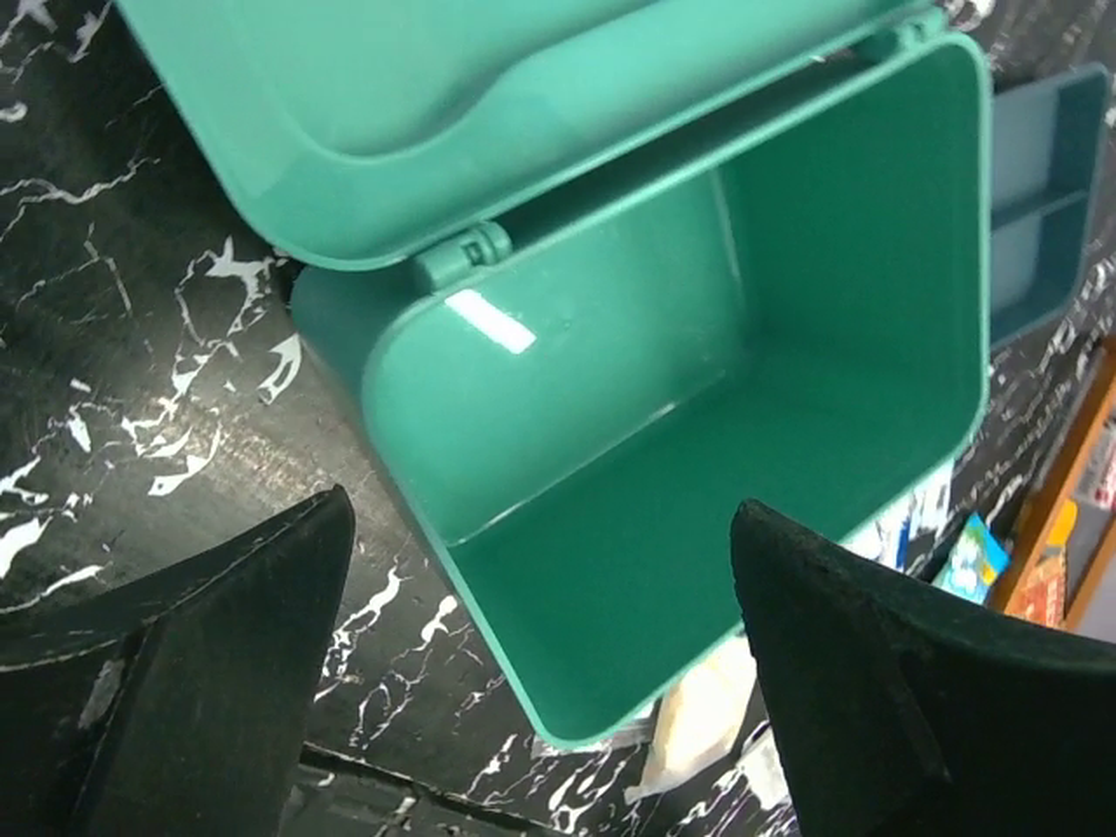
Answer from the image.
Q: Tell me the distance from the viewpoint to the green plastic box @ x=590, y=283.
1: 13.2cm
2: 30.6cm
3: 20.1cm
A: 2: 30.6cm
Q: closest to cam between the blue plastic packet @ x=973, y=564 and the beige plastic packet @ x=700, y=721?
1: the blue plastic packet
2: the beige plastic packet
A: 2: the beige plastic packet
